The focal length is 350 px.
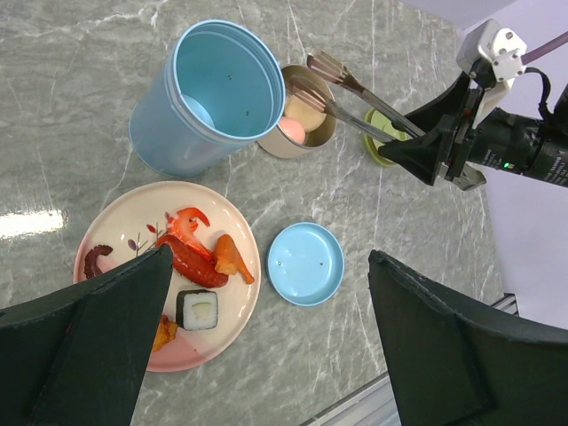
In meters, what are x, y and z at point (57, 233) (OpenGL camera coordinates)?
(-0.221, -0.018, -0.338)

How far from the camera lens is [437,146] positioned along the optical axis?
362mm

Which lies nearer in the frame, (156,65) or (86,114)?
(86,114)

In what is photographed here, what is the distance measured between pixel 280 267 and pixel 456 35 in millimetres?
797

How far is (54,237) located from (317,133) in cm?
34.8

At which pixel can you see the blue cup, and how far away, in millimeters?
(169, 132), 310 millimeters

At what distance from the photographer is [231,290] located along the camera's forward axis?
0.427 meters

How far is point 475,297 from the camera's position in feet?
2.572

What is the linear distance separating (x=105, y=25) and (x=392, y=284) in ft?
1.404

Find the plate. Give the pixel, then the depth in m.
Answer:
(226, 213), 0.435 m

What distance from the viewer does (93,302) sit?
89mm

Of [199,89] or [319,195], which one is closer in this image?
[199,89]

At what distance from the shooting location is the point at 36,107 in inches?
13.36

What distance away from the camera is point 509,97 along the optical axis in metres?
0.847

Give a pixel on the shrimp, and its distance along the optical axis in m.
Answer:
[185,227], 0.395 m

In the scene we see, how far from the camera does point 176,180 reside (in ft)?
1.355

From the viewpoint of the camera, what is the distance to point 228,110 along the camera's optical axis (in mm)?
403

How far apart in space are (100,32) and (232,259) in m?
0.293

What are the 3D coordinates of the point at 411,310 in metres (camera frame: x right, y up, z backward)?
(0.037, -0.027, -0.100)
